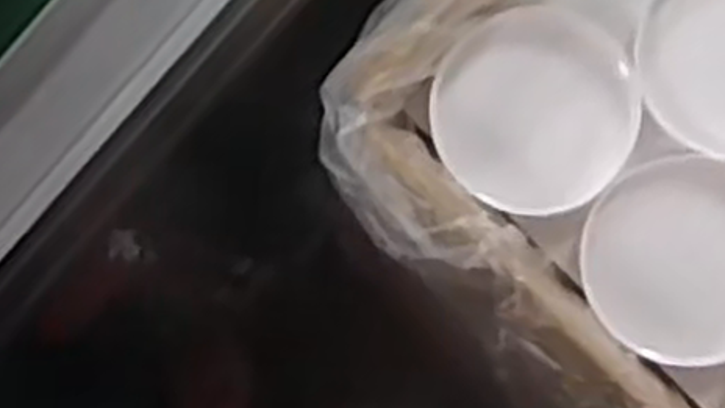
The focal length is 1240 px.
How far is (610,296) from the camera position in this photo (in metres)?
0.472

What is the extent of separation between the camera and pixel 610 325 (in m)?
0.463

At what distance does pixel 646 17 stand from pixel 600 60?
0.023 metres

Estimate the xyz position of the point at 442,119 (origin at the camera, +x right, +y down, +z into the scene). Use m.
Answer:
(0.031, -0.032, 0.477)

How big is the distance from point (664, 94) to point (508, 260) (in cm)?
9.3

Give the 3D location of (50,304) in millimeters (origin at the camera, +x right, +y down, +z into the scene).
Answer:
(-141, 45, 555)

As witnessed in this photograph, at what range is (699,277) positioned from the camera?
47.0 centimetres

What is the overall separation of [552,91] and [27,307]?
241mm

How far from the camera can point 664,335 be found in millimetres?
467

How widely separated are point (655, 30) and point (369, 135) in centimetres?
11.9

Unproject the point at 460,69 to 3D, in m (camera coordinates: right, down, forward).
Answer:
(0.038, -0.052, 0.479)

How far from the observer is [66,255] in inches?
20.81

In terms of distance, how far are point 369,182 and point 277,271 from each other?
1.594ft

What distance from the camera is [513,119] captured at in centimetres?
47.7

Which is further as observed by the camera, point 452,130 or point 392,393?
point 392,393

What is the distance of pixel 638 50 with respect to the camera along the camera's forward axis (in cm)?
47.3

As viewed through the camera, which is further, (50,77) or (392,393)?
(392,393)

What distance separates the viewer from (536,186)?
47.2 centimetres

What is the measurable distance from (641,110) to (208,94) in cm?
17.4

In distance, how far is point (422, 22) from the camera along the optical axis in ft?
1.466
